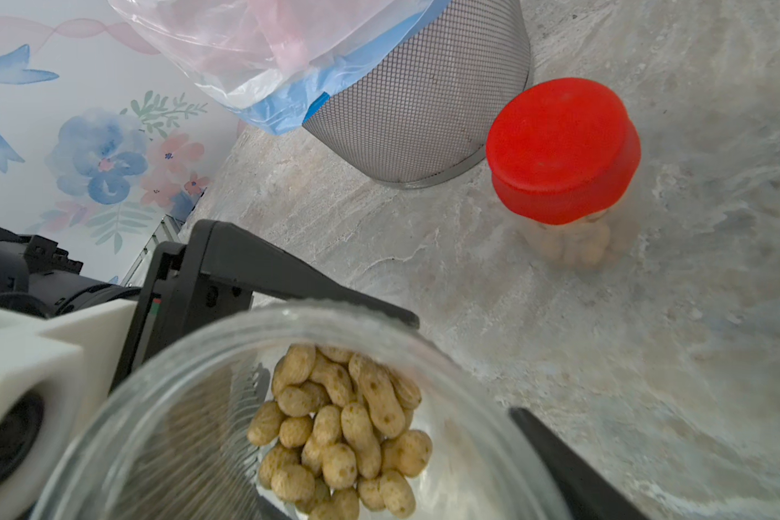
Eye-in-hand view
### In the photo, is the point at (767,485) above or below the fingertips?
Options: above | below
below

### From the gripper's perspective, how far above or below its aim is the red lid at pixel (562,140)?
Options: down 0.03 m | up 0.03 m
up 0.03 m

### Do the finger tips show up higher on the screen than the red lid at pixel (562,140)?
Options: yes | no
no

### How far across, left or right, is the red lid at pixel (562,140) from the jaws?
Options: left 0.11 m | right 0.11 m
right 0.11 m

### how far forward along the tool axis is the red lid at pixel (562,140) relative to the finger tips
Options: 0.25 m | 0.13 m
0.13 m

